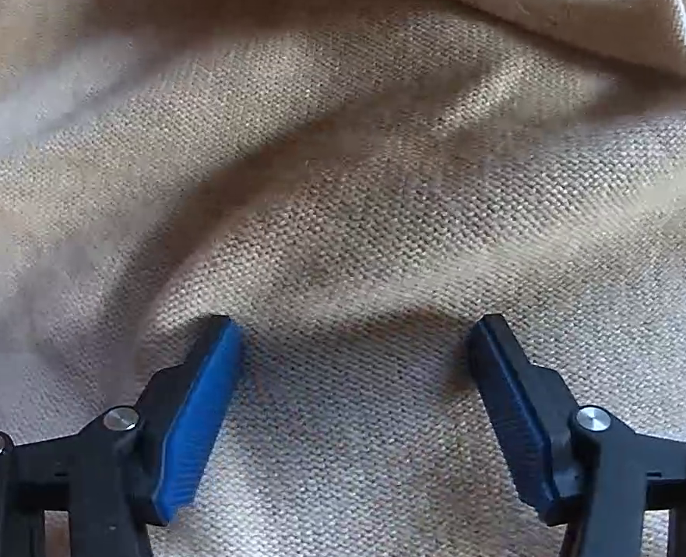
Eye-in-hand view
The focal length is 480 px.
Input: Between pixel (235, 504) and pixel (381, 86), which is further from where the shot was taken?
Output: Pixel (381, 86)
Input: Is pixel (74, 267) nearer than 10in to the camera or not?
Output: Yes
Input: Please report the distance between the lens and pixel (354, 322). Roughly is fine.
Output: Roughly 5in
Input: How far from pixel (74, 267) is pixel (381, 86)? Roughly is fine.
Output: Roughly 4in
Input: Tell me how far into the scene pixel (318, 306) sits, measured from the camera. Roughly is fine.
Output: Roughly 5in
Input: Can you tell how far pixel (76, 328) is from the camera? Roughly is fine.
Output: Roughly 5in
